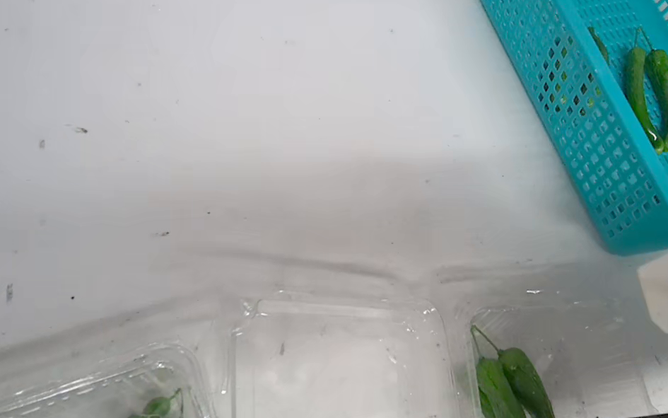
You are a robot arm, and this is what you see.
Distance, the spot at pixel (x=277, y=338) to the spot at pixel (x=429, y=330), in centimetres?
10.5 centimetres.
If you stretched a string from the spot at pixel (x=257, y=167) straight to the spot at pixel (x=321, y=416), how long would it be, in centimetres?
17.2 centimetres.
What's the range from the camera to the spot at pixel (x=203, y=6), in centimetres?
42.2 centimetres.
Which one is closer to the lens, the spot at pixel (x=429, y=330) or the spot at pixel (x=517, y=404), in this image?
The spot at pixel (x=517, y=404).
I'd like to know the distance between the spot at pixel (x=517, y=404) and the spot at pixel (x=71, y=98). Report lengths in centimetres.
35.7 centimetres.
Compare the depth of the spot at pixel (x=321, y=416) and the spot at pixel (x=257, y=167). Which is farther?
The spot at pixel (x=257, y=167).
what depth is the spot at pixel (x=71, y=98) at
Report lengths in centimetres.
37.3 centimetres.
